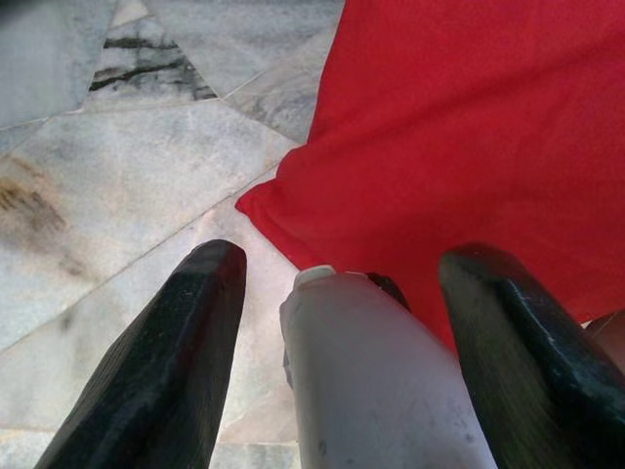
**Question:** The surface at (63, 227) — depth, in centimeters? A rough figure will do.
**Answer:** 58 centimeters

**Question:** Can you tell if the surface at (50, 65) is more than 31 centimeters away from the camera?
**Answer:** yes

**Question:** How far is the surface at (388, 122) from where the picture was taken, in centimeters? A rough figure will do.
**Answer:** 31 centimeters

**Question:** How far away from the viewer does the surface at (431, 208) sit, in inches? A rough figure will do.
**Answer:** 13 inches

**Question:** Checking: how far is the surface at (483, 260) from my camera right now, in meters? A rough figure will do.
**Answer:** 0.08 meters

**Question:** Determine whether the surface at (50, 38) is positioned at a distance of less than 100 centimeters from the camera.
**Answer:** yes

